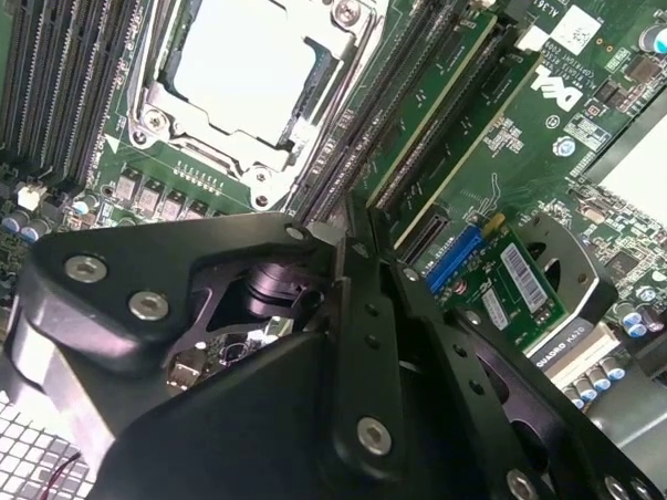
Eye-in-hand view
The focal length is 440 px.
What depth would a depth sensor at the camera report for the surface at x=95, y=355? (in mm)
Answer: The distance between the lens and the surface at x=95, y=355 is 68 mm.
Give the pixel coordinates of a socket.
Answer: x=240, y=63
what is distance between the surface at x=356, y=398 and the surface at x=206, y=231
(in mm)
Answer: Measured point to point, the surface at x=356, y=398 and the surface at x=206, y=231 are 51 mm apart.
